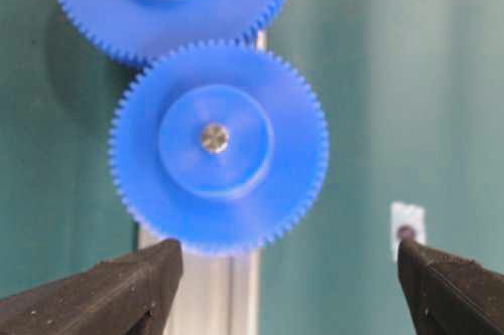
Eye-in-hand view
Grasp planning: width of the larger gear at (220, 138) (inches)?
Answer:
The width across the larger gear at (220, 138) works out to 3.9 in.
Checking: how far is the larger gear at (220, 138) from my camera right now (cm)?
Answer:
In camera coordinates, the larger gear at (220, 138) has a depth of 27.1 cm.
